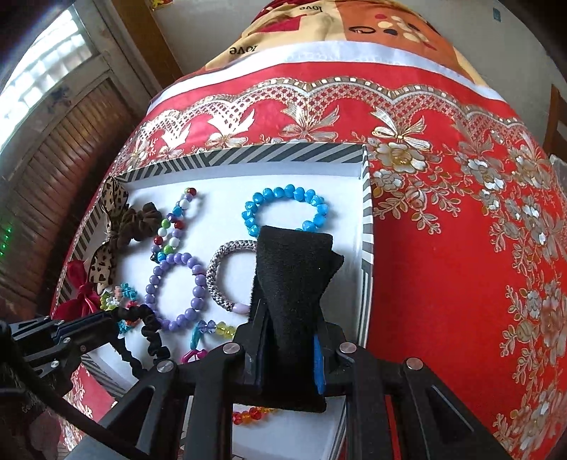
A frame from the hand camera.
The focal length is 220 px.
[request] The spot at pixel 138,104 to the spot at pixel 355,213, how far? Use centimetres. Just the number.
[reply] 72.6
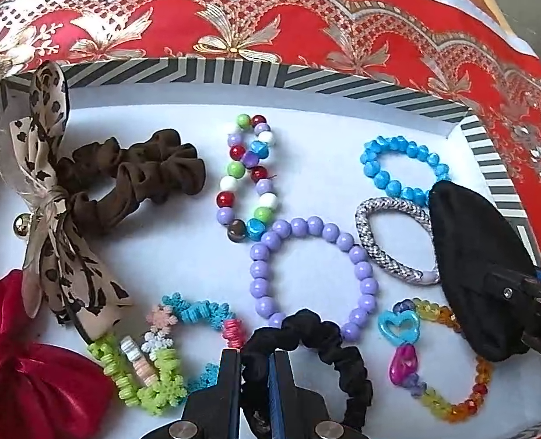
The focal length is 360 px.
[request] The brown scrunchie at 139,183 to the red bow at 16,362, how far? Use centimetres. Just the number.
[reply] 9.5
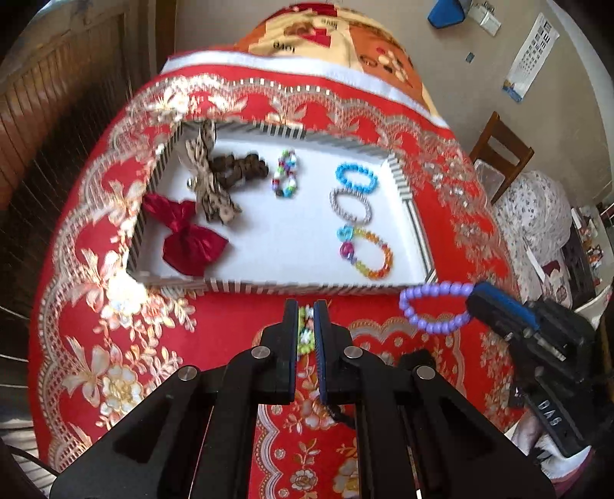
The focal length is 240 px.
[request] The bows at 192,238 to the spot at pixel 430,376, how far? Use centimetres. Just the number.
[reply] 22.3
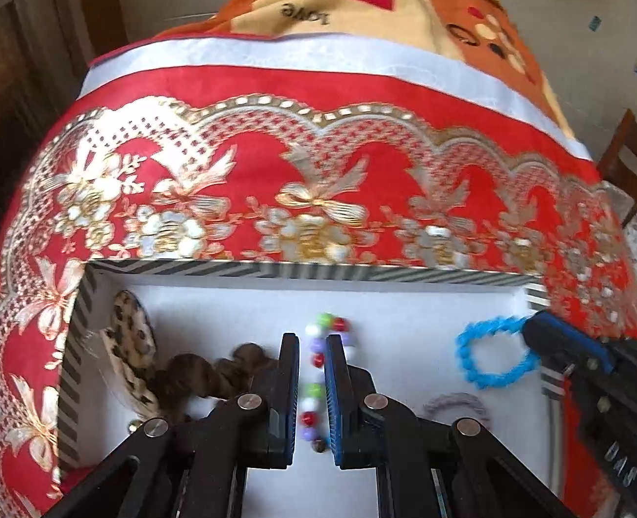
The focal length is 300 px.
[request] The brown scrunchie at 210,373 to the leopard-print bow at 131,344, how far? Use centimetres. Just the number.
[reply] 4.6
